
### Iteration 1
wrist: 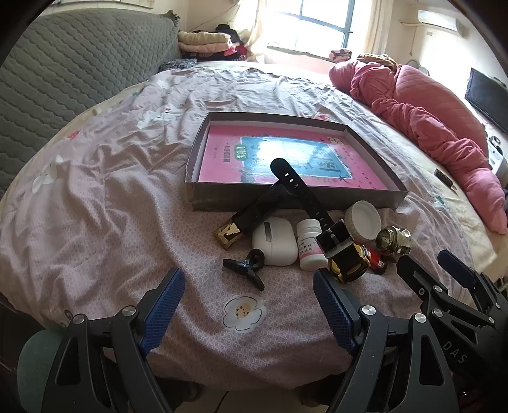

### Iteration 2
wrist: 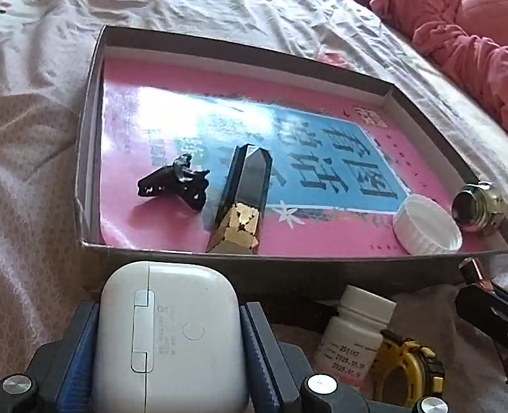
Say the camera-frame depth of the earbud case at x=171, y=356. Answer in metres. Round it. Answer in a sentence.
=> In this image, the depth of the earbud case at x=171, y=356 is roughly 0.09 metres.
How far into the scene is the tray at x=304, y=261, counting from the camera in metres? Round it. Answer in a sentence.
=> From the viewpoint of this photo, the tray at x=304, y=261 is 0.15 metres away.
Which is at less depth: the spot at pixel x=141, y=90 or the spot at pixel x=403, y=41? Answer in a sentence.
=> Looking at the spot at pixel x=141, y=90 and the spot at pixel x=403, y=41, the camera sits closer to the spot at pixel x=141, y=90.
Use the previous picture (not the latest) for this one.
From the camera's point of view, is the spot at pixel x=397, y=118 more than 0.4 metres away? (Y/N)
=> Y
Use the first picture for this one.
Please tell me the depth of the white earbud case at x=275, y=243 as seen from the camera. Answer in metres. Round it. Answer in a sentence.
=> The depth of the white earbud case at x=275, y=243 is 0.18 metres.
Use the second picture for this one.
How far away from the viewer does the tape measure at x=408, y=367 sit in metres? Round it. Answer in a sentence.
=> The range from the camera to the tape measure at x=408, y=367 is 0.15 metres.
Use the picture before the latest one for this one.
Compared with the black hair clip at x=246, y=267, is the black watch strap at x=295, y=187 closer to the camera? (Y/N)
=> N
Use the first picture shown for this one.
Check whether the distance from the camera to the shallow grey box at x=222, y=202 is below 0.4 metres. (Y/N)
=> Y
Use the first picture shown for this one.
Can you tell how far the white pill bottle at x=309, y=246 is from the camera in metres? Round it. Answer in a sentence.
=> The white pill bottle at x=309, y=246 sits 0.17 metres from the camera.
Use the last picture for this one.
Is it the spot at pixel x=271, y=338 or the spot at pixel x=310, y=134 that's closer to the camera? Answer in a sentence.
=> Measured from the camera, the closer of the spot at pixel x=271, y=338 and the spot at pixel x=310, y=134 is the spot at pixel x=271, y=338.
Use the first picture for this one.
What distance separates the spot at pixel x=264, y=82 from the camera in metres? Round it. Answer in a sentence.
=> Seen from the camera, the spot at pixel x=264, y=82 lies at a depth of 0.66 metres.
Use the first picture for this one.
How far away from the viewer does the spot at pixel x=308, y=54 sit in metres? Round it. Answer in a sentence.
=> The depth of the spot at pixel x=308, y=54 is 2.01 metres.
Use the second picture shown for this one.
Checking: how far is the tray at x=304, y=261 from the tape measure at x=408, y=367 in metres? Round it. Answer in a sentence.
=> Going straight from the tray at x=304, y=261 to the tape measure at x=408, y=367 covers 0.07 metres.
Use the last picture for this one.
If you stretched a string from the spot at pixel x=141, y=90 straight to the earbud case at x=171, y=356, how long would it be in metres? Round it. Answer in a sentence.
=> The distance of the spot at pixel x=141, y=90 from the earbud case at x=171, y=356 is about 0.22 metres.
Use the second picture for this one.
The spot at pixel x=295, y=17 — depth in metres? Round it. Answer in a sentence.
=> The distance from the camera to the spot at pixel x=295, y=17 is 0.57 metres.
